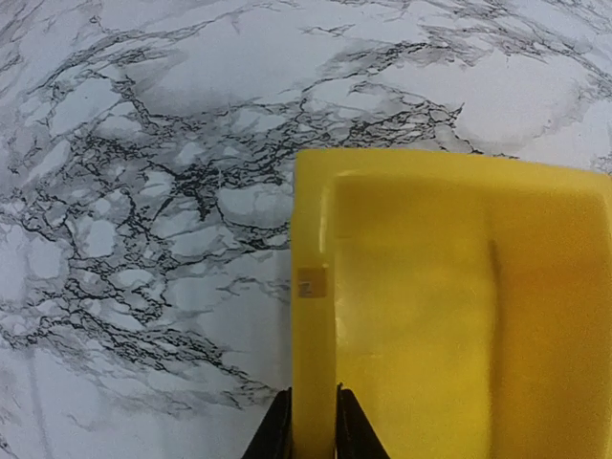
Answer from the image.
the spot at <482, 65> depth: 19 cm
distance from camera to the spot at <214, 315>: 15 cm
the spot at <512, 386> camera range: 14 cm
